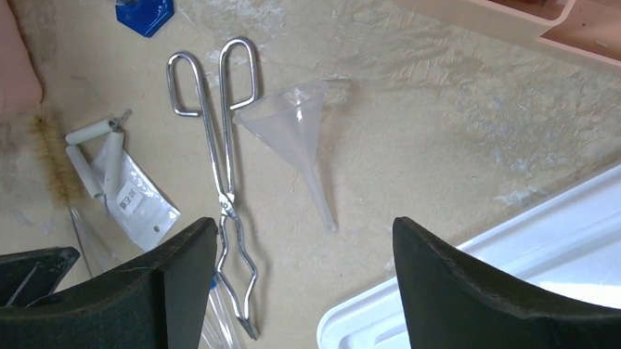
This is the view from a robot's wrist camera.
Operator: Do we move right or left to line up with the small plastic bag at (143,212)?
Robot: Left
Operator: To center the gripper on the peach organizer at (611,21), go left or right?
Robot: Right
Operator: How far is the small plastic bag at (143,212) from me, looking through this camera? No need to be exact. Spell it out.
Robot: Three hundred fifty-one millimetres
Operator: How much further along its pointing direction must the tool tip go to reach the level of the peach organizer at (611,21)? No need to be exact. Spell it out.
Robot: One hundred seven millimetres
